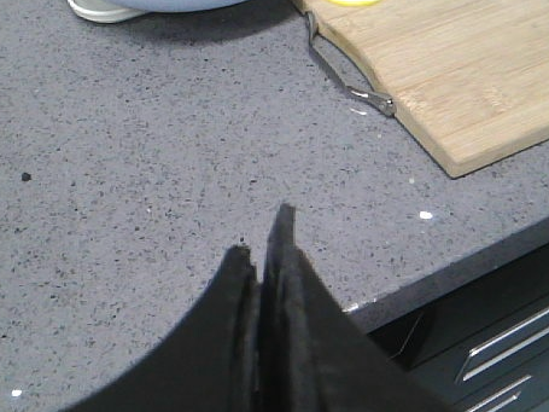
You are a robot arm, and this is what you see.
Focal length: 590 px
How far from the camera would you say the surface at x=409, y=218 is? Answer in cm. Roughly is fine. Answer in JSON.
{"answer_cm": 34}
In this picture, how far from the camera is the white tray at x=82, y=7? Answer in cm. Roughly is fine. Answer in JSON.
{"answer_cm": 46}
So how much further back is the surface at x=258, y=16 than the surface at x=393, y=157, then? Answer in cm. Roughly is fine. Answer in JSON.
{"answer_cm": 9}
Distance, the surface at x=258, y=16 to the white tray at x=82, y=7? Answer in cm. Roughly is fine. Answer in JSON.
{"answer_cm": 14}
